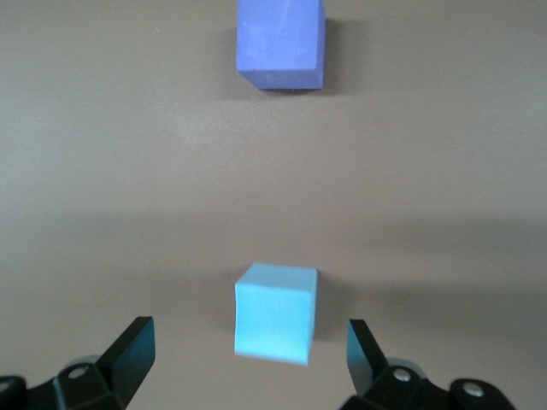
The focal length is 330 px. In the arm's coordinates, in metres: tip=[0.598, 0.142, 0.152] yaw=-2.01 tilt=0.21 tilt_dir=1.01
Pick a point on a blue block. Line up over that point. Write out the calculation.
Blue block: pixel (274, 295)
Spot straight below the gripper: (297, 254)
Offset right in the image: about -0.009 m
Offset up in the image: about -0.019 m
Image right, in the arm's axes = (cos(yaw), sin(yaw)) = (cos(-2.01), sin(-2.01)) = (-0.425, -0.905)
Image up, in the arm's axes = (-sin(yaw), cos(yaw)) = (0.905, -0.425)
Move = offset right * image right + offset up * image up = -0.009 * (-0.425, -0.905) + (-0.019) * (0.905, -0.425) = (-0.013, 0.016) m
New position = tip + move = (0.598, 0.142) + (-0.013, 0.016) = (0.585, 0.158) m
Length of the move = sqrt((-0.013)^2 + 0.016^2) = 0.021 m
Lined up already (within 0.02 m)? 0.021 >= 0.02, so no
